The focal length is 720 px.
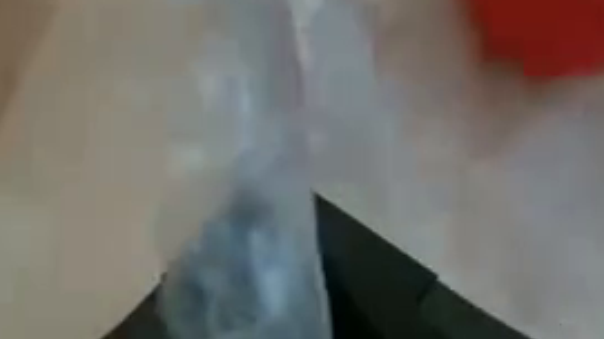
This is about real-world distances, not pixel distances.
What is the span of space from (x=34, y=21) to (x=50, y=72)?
18 millimetres

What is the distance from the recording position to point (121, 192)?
0.21 meters

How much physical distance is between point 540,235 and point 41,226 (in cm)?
17.2

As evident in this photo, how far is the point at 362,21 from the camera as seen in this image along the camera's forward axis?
0.847 ft

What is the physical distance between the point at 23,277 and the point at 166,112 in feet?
0.22

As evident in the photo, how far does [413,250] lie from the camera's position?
0.805 ft

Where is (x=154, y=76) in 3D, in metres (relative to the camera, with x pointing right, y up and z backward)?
(-0.047, 0.029, -0.226)

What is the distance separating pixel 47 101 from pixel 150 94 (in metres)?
0.03

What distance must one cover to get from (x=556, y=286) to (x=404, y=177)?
6.6 cm

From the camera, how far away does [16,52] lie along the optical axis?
207mm

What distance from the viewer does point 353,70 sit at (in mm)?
253

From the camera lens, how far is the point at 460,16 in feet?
0.89

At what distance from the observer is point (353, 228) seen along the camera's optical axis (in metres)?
0.09

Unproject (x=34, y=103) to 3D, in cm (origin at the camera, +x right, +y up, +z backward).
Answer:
(-7.9, 1.9, -20.5)

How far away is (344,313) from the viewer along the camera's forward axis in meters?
0.07

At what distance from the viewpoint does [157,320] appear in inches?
2.60

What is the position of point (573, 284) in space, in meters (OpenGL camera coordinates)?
(0.093, -0.039, -0.269)

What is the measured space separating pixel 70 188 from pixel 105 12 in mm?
61
